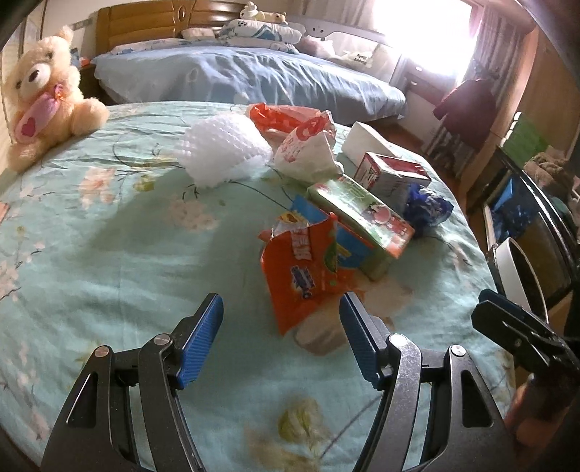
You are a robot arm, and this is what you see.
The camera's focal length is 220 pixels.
Measure the straight-line distance from point (x=233, y=294) to the flowered bedspread @ (x=109, y=254). Answer in centimeters. Tell me briefly.
I'd say 9.7 centimeters.
Report the point-to-point distance between point (x=326, y=340) and point (x=374, y=323). Answer in centimeters. Tell me briefly.
They're about 4.9 centimeters apart.
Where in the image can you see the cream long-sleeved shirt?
I don't see the cream long-sleeved shirt anywhere in the frame.
Point to the green carton.
(x=363, y=218)
How far is point (x=295, y=143) from me, looking through this camera? Answer in centimeters. Tell me briefly.
The camera is 18.9 centimeters from point (x=295, y=143).
